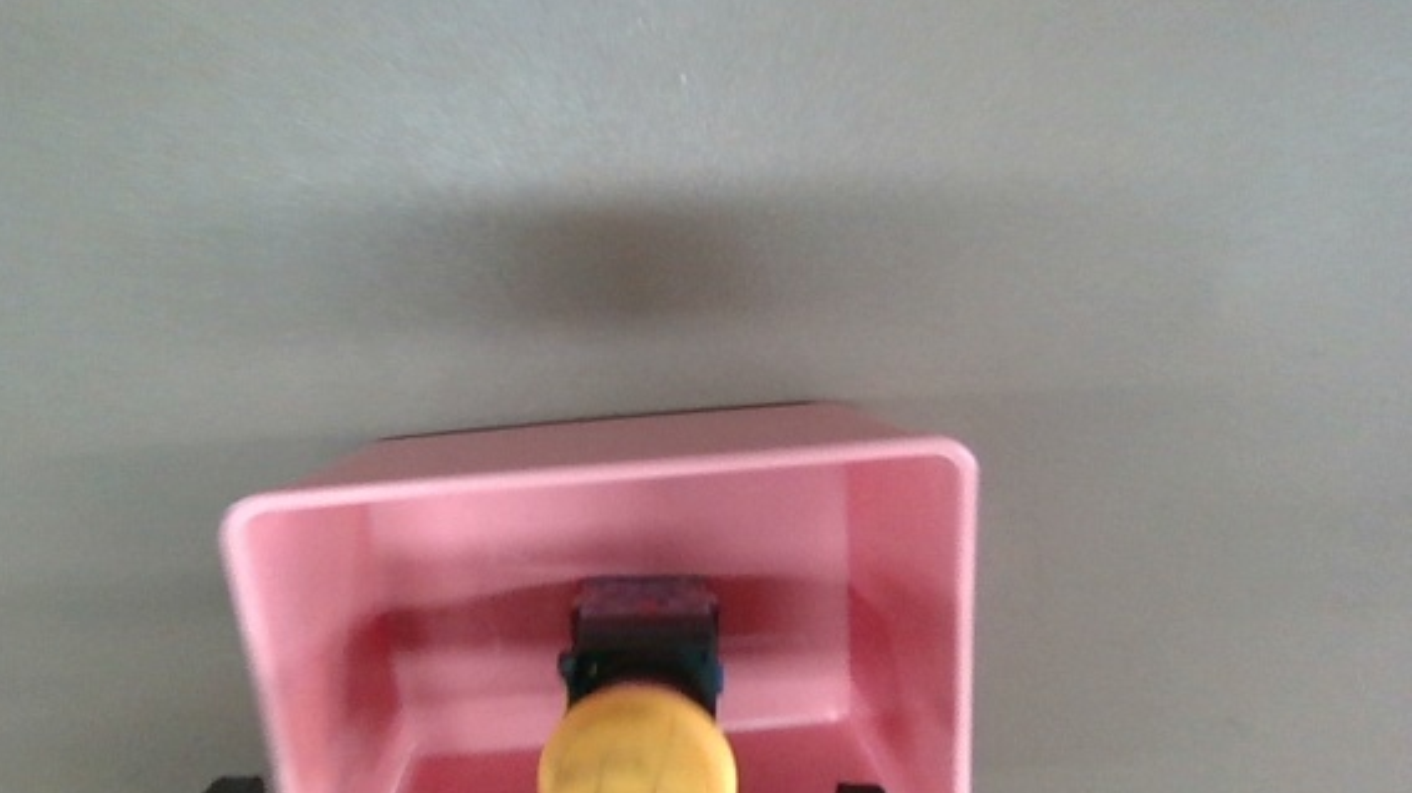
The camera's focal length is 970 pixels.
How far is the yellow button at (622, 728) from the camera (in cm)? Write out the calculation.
Real size ≈ 3.3 cm
Opposite edges: (555, 728), (722, 728)
Size in pixels = 722 − 555 = 167 px
Depth = focal length × real size ÷ size in pixels = 970 × 3.3 ÷ 167 = 19.2 cm
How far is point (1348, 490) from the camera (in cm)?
26.5
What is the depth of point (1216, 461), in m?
0.262
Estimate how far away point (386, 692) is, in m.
0.260
